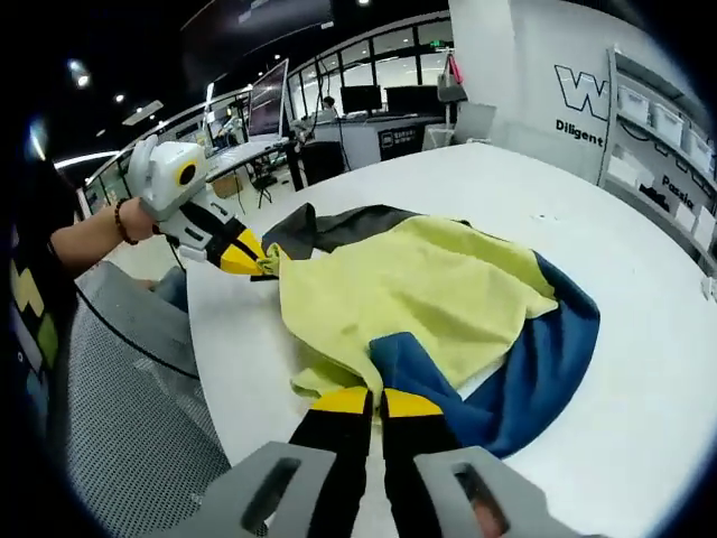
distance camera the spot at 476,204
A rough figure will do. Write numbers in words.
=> Forty-one centimetres.
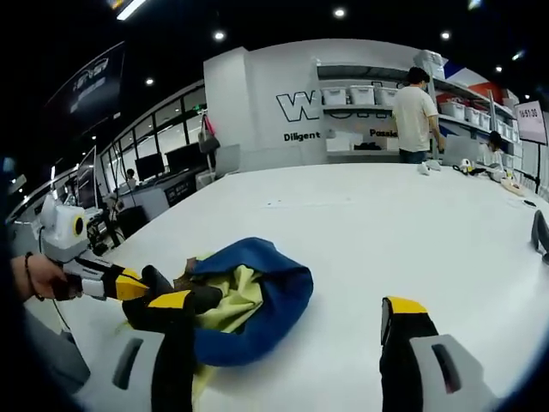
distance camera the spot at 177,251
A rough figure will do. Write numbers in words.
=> Thirty-five centimetres.
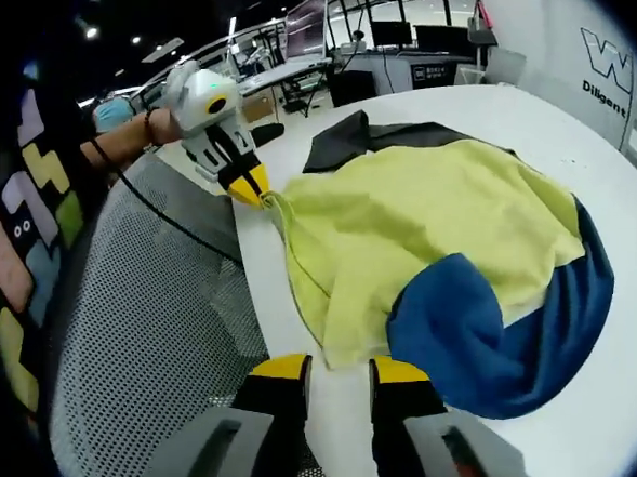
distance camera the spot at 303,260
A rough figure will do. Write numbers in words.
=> Twenty-two centimetres.
